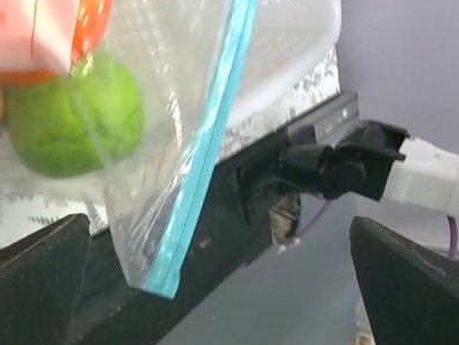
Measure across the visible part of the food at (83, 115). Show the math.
True span ~ 6.1 cm
Edge pixels: (12, 144), (141, 93)
Span in pixels = sqrt((141 - 12)**2 + (144 - 93)**2) = 139 px
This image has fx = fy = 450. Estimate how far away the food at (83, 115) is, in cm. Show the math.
Distance from the camera = focal length * true span / span in pixels = 450 * 6.1 / 139 = 19.7 cm
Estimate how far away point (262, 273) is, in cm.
54.7
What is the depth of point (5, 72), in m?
0.155
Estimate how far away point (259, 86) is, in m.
0.343
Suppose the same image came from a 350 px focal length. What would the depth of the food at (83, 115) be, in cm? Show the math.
Distance from the camera = focal length * true span / span in pixels = 350 * 6.1 / 139 = 15.4 cm
